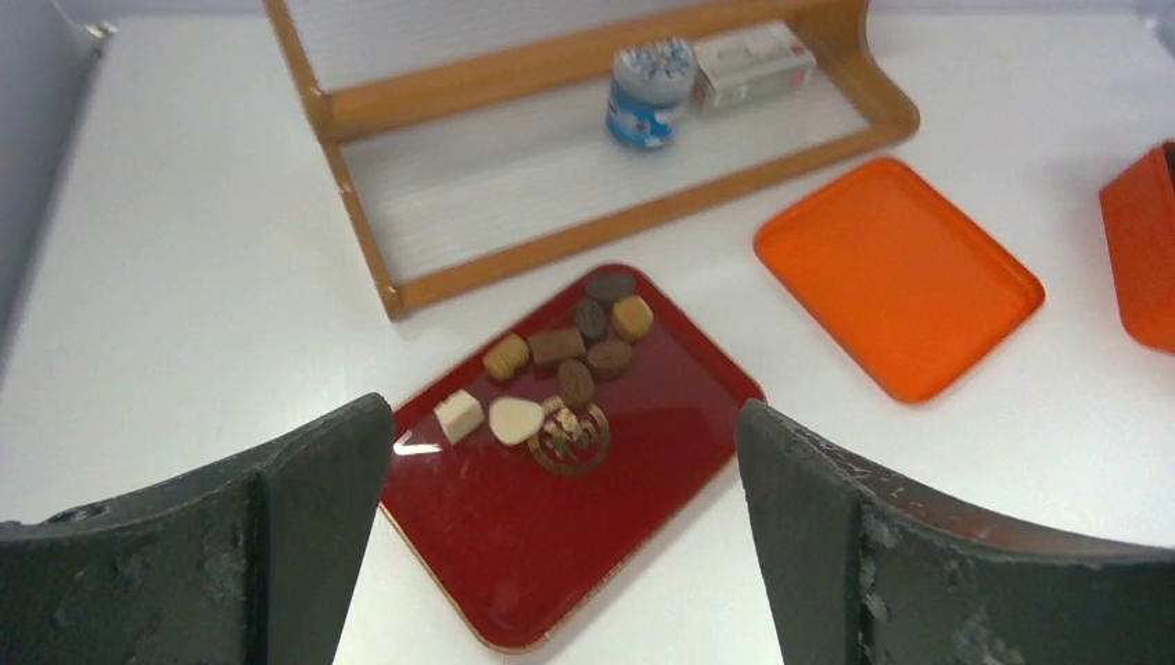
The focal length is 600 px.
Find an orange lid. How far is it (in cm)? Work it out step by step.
Position in the image: (908, 283)
Endpoints: (822, 189), (981, 357)
Apparent span = √((981 − 822)² + (357 − 189)²) = 231 px
Actual span ≈ 18.7 cm
Depth = focal length × actual span / apparent span = 600 × 18.7 / 231 = 48.6 cm
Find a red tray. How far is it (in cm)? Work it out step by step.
Position in the image: (520, 532)
Endpoints: (427, 567), (686, 318)
Apparent span = √((686 − 427)² + (567 − 318)²) = 359 px
Actual span ≈ 24.2 cm
Depth = focal length × actual span / apparent span = 600 × 24.2 / 359 = 40.4 cm
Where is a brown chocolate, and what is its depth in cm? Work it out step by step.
Position in the image: (556, 345)
Endpoints: (531, 354), (582, 341)
Apparent span = √((582 − 531)² + (354 − 341)²) = 53 px
Actual span ≈ 3.7 cm
Depth = focal length × actual span / apparent span = 600 × 3.7 / 53 = 41.9 cm
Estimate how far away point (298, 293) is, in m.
0.44
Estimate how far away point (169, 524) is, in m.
0.07
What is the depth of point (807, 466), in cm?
10.1
